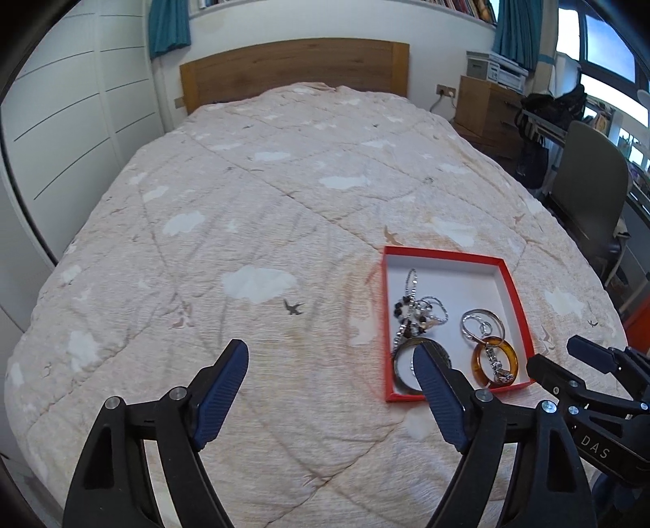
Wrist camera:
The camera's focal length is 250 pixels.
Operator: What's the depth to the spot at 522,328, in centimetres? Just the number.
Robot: 26.9
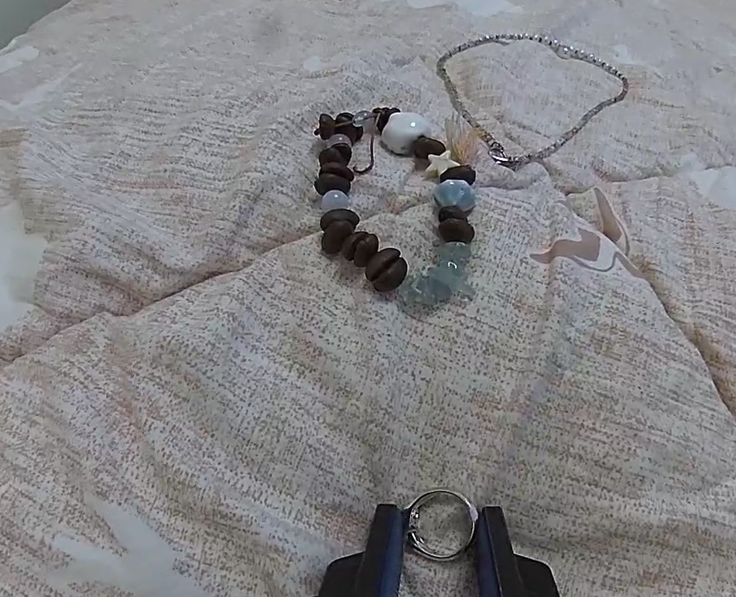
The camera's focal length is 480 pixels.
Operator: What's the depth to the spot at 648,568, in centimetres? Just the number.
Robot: 8.9
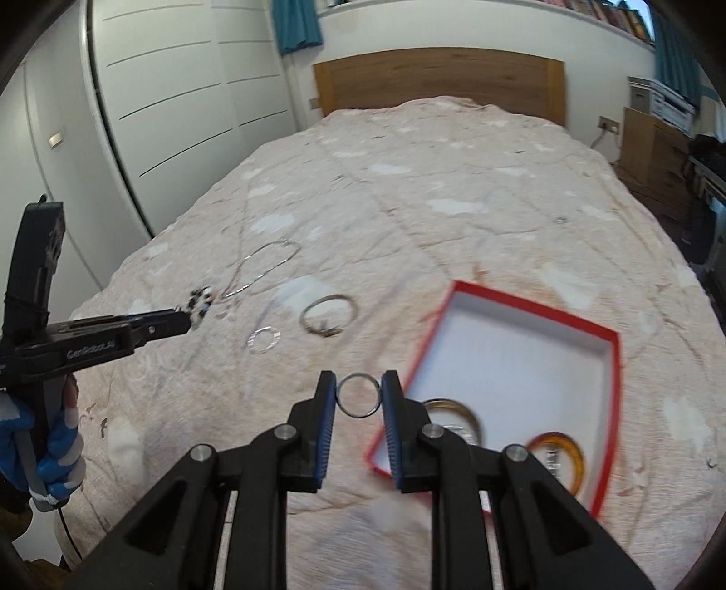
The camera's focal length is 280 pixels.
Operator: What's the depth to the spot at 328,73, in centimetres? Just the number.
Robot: 133.8
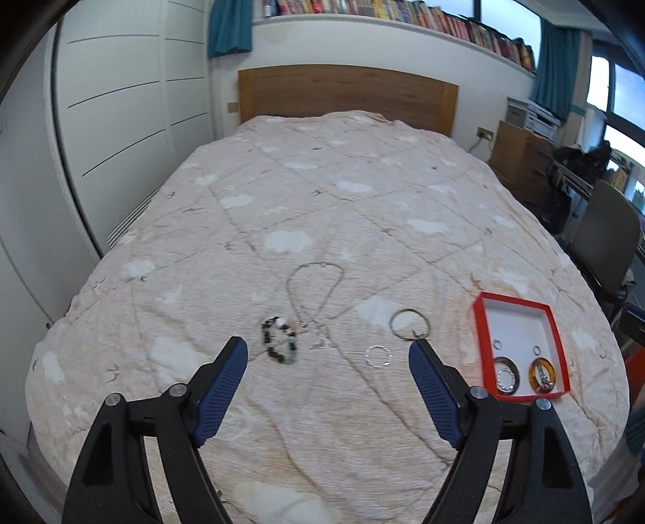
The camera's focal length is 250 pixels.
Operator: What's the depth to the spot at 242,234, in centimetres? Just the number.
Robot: 55.1
